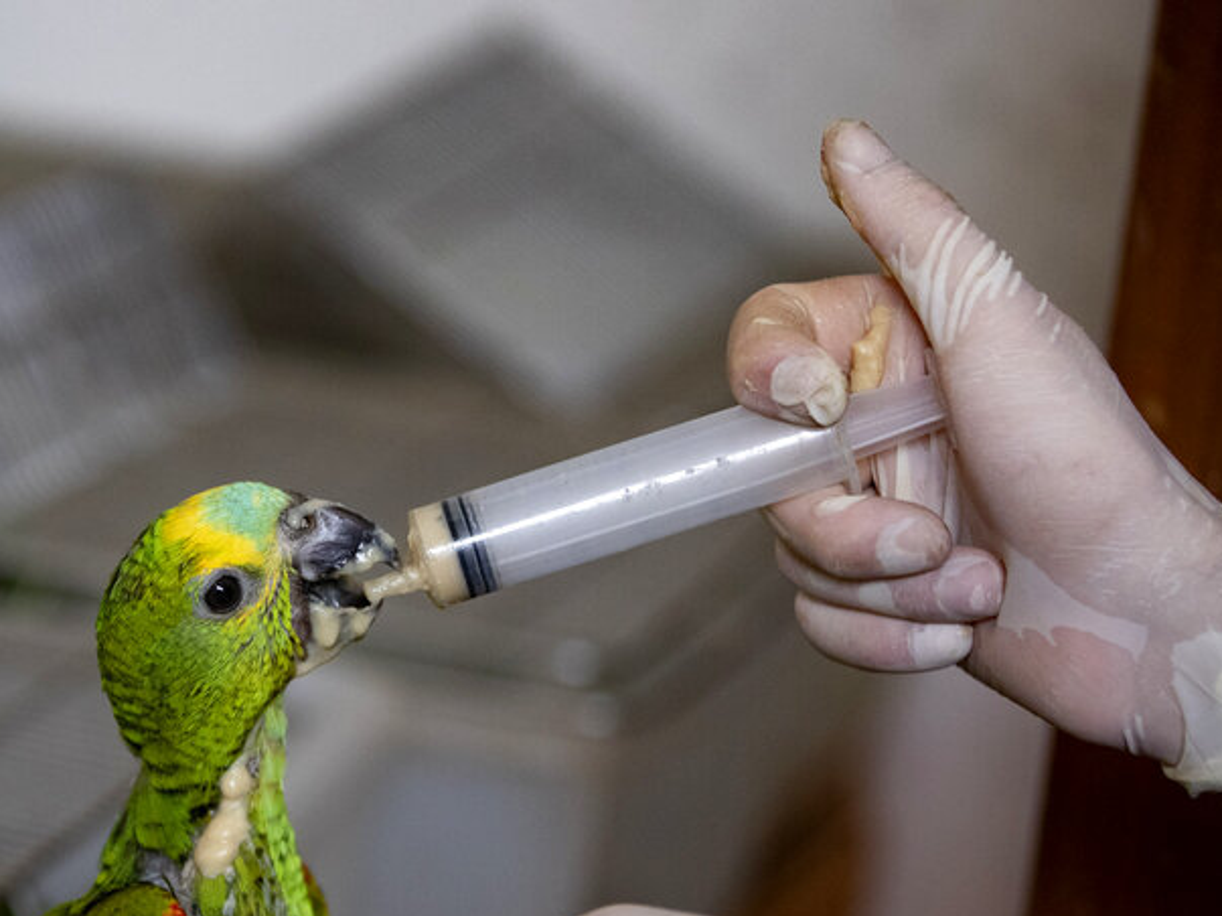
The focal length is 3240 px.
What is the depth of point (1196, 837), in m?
0.780
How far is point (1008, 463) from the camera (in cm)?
64.9
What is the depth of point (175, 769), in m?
0.641
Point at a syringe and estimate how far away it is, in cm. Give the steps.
Position in the image: (645, 495)
Edges: (367, 586), (943, 404)
Apparent size = sqrt((943 - 367)**2 + (586 - 404)**2) = 604 px
True size ~ 12.3 cm
Distance from the camera = focal length * true size / apparent size = 3240 * 12.3 / 604 = 66.0 cm
